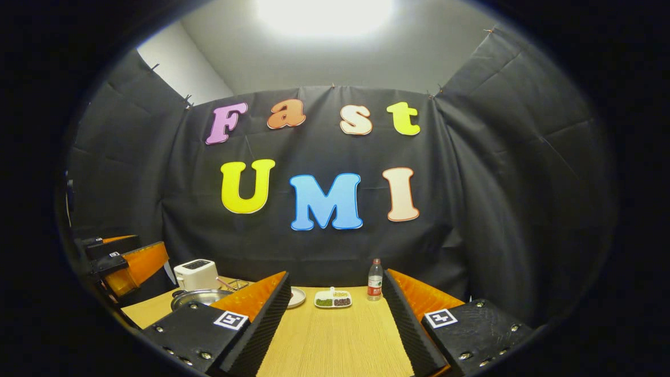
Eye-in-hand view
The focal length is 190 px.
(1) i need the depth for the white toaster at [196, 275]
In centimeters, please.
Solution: 51.2cm.
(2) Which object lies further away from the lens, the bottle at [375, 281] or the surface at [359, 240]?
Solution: The surface at [359, 240].
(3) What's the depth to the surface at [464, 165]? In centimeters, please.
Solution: 73.8cm.
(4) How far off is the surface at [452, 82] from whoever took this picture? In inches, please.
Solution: 28.7in.
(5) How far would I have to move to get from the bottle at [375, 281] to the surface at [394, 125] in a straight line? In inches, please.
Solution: 36.0in.
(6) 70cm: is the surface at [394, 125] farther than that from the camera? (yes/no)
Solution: Yes.
